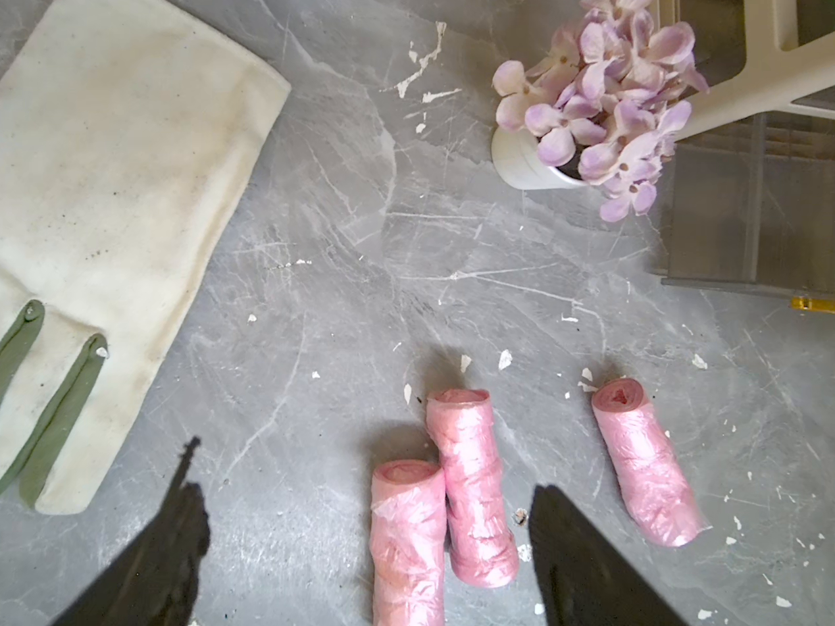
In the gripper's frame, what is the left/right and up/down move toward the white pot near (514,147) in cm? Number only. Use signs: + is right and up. [9.2, 2.4]
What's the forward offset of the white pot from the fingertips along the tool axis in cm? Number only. 20.6
